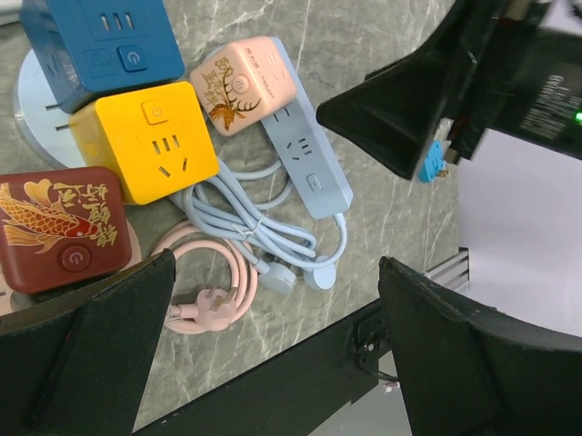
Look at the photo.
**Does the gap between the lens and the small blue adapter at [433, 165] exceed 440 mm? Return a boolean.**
True

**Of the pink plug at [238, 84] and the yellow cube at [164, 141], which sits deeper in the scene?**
pink plug

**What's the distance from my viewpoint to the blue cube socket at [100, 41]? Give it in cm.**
17.7

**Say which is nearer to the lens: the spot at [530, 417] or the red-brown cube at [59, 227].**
spot at [530, 417]

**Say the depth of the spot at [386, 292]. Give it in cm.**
13.8

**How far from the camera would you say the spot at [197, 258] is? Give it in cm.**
31.9

